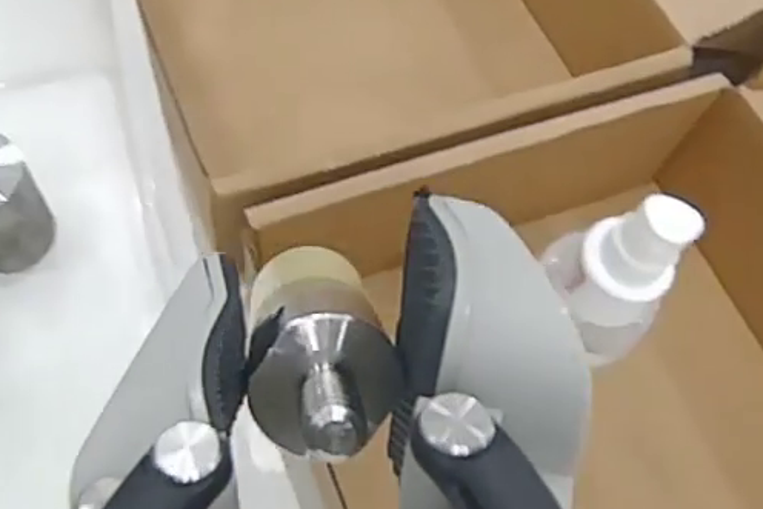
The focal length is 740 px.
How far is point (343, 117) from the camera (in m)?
0.352
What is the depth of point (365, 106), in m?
0.355
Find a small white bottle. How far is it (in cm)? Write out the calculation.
Pixel: (609, 274)
Edges: (610, 216), (657, 311)
Size in the image = sqrt((657 - 610)**2 + (311 - 216)**2) = 106 px
Physical size ~ 3.0 cm
Distance from the camera = focal length * physical size / size in the image = 740 * 3.0 / 106 = 20.9 cm
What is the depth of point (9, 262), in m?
0.300
